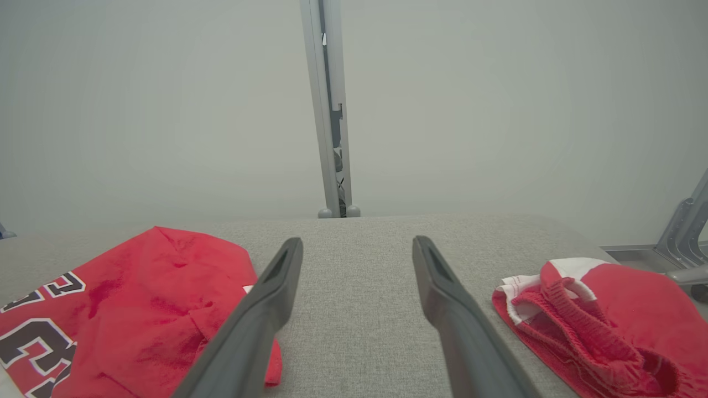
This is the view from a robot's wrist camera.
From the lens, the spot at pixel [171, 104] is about 24.0 inches away.
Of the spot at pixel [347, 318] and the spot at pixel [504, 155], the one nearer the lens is the spot at pixel [347, 318].
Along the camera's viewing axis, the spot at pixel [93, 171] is 26.8 inches out.
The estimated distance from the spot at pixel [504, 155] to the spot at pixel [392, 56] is 13.9 inches.
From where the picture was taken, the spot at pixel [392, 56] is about 22.4 inches away.
